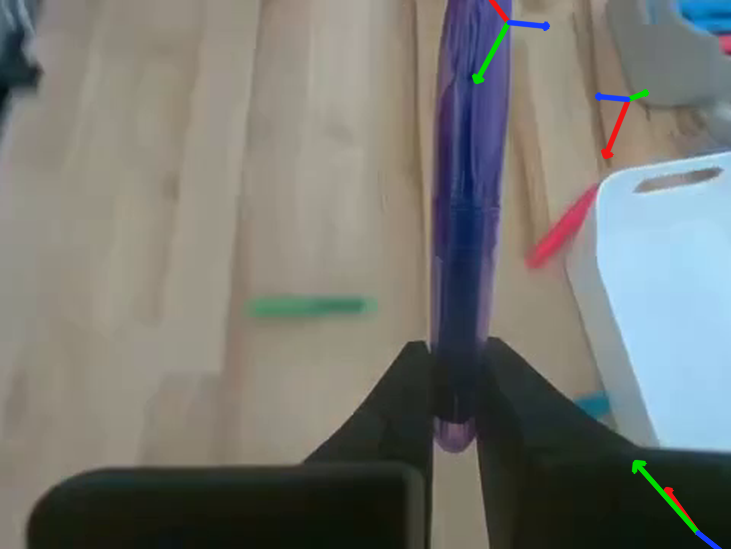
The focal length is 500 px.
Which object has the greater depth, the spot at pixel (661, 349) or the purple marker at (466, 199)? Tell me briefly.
I'd go with the spot at pixel (661, 349).
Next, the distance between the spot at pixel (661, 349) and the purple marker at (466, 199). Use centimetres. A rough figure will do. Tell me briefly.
About 30 cm, straight-line.
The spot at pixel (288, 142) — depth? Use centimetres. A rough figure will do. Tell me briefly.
The spot at pixel (288, 142) sits about 39 cm away.
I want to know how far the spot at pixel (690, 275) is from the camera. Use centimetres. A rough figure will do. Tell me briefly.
The camera is 33 cm from the spot at pixel (690, 275).
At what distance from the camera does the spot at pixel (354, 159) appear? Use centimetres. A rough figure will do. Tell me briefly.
It's about 39 cm away.
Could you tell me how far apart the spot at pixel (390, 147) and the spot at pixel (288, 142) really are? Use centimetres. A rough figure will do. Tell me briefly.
Roughly 8 cm in a straight line.
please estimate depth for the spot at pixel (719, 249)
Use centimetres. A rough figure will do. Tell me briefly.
I'd say 34 cm.
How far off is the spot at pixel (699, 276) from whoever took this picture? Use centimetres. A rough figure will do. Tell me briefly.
The depth is 33 cm.
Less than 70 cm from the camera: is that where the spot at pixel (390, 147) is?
yes
